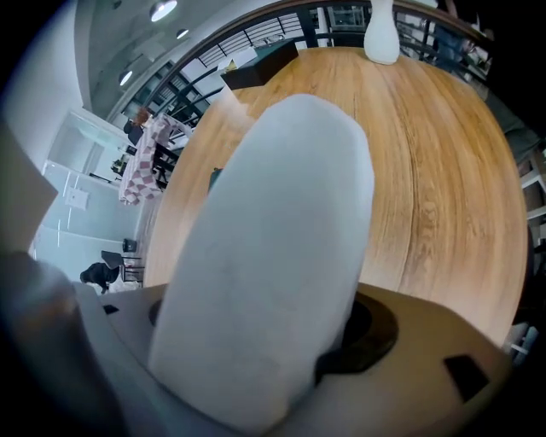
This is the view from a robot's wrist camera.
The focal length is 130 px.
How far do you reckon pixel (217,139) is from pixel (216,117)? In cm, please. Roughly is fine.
11 cm.
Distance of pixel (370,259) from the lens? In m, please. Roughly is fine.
0.12 m.
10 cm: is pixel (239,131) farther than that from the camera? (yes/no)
Yes.
